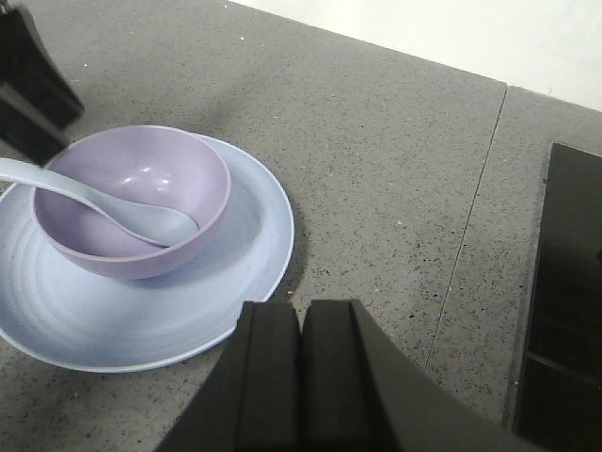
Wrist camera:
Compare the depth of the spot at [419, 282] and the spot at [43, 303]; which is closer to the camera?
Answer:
The spot at [43, 303] is closest.
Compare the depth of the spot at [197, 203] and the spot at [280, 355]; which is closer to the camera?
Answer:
The spot at [280, 355] is closest.
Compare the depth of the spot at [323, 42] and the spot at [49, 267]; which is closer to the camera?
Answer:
The spot at [49, 267] is closest.
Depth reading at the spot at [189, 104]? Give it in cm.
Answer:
50.2 cm from the camera.
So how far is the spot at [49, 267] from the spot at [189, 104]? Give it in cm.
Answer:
My estimate is 23.3 cm.
